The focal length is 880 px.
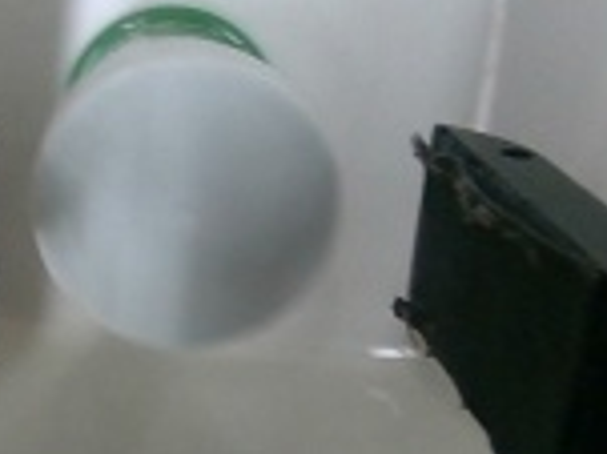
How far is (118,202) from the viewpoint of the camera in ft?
0.383

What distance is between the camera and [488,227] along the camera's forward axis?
9.5cm

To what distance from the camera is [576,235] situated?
85 mm

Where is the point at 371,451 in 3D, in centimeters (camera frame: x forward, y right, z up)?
(20.3, 1.4, -4.9)

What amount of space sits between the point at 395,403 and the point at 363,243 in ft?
0.127

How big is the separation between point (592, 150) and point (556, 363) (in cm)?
10.7

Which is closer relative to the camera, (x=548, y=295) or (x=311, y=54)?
(x=548, y=295)

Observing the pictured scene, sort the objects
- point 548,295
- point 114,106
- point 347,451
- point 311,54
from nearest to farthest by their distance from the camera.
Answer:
point 548,295
point 114,106
point 311,54
point 347,451

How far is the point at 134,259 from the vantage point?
0.392 feet

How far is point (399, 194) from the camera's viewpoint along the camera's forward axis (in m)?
0.180

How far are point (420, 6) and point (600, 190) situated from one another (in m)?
0.053

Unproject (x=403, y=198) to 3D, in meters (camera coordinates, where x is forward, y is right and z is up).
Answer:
(0.181, 0.019, 0.006)

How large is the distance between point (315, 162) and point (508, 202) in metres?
0.033

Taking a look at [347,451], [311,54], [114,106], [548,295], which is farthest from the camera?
[347,451]

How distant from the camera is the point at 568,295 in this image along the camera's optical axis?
8.3cm

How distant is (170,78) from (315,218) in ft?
0.091

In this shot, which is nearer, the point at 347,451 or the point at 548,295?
the point at 548,295

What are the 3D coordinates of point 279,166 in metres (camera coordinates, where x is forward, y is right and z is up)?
(0.119, -0.004, 0.008)

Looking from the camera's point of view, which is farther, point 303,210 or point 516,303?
point 303,210

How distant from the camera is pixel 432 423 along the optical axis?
203 mm

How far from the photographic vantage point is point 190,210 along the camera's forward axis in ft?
0.389

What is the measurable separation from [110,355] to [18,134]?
0.172 ft

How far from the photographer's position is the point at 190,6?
0.520 feet
